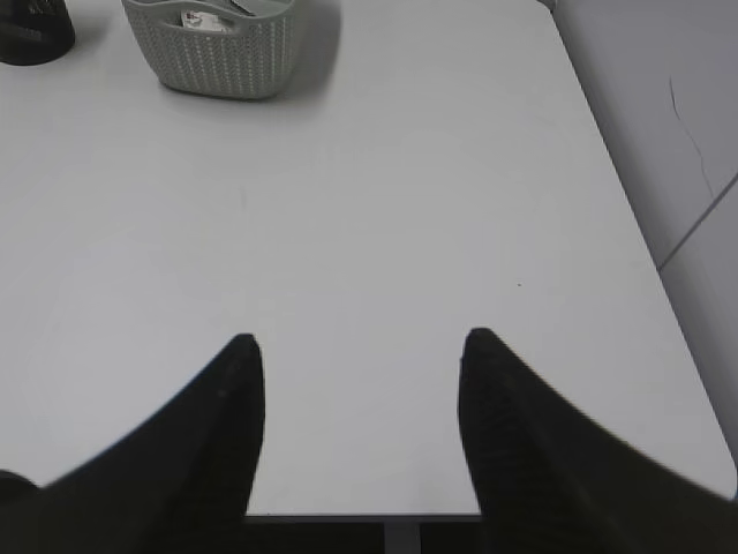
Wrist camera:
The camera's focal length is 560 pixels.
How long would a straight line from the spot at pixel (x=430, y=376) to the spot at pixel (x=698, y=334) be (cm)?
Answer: Around 20.9 cm.
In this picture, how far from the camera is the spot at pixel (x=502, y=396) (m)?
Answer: Around 0.093 m.
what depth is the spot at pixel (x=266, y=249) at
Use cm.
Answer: Around 41.9 cm.
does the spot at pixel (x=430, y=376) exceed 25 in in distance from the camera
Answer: No.
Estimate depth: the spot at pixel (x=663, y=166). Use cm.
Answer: Around 46.8 cm.
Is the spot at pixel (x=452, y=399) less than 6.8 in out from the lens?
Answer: No.
